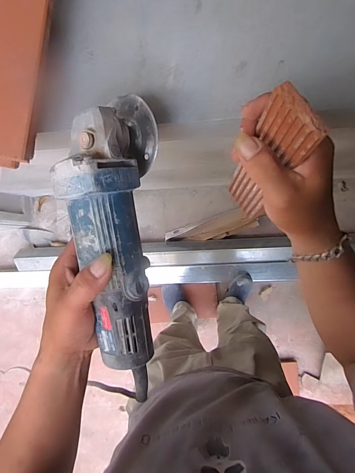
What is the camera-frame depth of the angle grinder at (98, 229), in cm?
30.0
